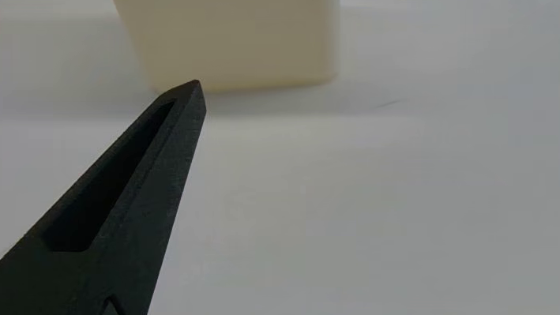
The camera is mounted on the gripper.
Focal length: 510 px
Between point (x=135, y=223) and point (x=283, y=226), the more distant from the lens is point (x=283, y=226).
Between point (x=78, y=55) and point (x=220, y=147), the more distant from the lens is point (x=78, y=55).
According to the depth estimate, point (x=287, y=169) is 328 mm from the camera.
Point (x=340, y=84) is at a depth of 375 mm.
